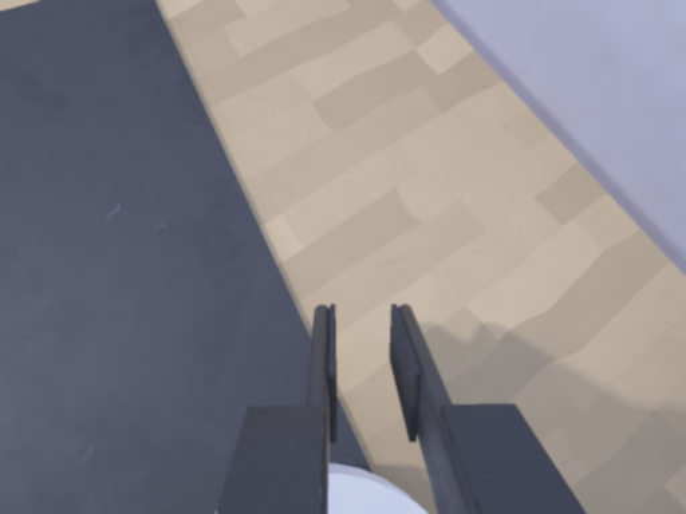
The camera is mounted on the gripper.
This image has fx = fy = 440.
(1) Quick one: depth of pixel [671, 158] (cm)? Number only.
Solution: 26.6
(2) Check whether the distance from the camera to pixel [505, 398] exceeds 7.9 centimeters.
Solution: Yep.
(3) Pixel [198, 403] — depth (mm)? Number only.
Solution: 167
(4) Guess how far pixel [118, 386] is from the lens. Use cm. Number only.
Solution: 16.7
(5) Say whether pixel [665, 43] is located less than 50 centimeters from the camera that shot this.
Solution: Yep.
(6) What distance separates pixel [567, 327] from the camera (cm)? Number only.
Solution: 19.1
